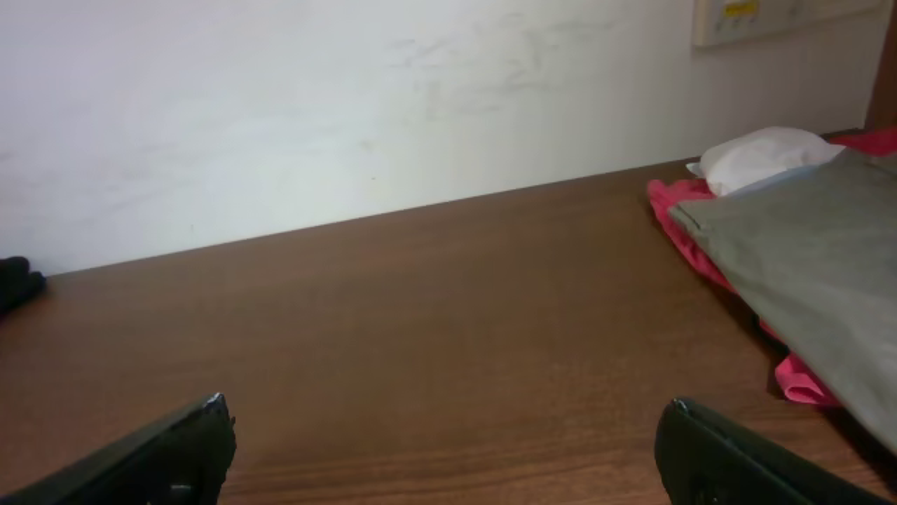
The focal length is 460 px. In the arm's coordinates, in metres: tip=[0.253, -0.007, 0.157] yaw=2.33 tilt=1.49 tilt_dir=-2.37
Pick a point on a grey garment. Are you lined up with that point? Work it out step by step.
Grey garment: at (822, 240)
Where the gripper would land if lowered vertically: below the image
Error right in the image ≈ 0.267 m
Error up in the image ≈ 0.241 m
Image right, in the arm's axes = (cos(yaw), sin(yaw)) = (cos(2.33), sin(2.33)) = (-0.688, 0.725)
Image up, in the arm's axes = (-sin(yaw), cos(yaw)) = (-0.725, -0.688)
Move = error right · image right + error up · image up = 0.267 · (-0.688, 0.725) + 0.241 · (-0.725, -0.688) = (-0.358, 0.028) m
Target = tip + move = (0.253, -0.007) + (-0.358, 0.028) = (-0.105, 0.021) m
Length of the move = √((-0.358)² + 0.028²) = 0.359 m
Lined up (within 0.02 m)? 0.359 ≥ 0.02, so no
